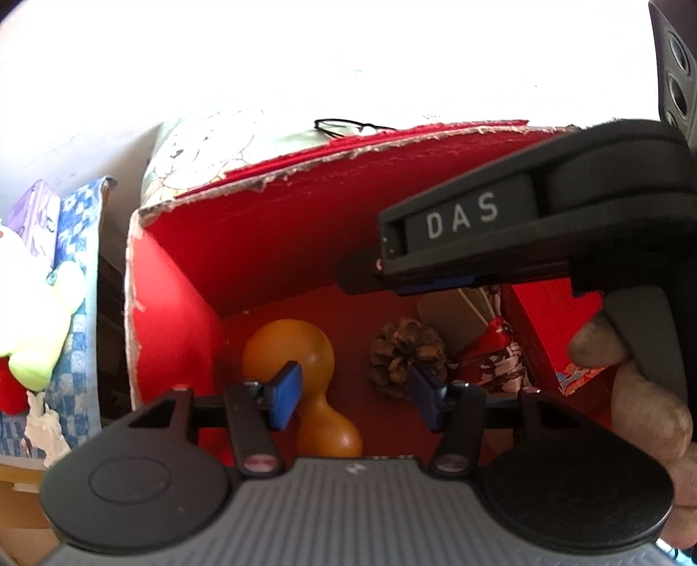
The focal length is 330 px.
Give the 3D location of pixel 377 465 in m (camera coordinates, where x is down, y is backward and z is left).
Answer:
(0.037, -0.062, -0.005)

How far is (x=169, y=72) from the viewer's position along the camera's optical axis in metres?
0.311

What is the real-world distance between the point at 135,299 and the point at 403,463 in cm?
10.3

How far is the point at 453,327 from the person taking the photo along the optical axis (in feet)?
0.610

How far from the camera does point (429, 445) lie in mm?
177

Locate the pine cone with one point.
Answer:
(405, 357)

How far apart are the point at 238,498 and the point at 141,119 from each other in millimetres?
516

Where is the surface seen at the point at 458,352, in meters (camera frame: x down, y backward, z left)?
(0.036, -0.185, -0.062)

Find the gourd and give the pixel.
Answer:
(305,370)

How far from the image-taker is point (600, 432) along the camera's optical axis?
5.9cm

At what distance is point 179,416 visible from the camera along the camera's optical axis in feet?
0.242

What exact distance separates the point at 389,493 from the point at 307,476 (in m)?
0.017

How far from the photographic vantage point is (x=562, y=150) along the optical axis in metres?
0.047

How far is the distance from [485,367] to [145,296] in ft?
0.567

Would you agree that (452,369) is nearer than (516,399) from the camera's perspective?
No

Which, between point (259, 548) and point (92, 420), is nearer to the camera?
point (259, 548)

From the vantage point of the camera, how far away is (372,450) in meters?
0.178

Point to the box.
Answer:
[174,314]

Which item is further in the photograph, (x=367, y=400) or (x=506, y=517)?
(x=367, y=400)

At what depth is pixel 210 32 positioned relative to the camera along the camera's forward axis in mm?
286
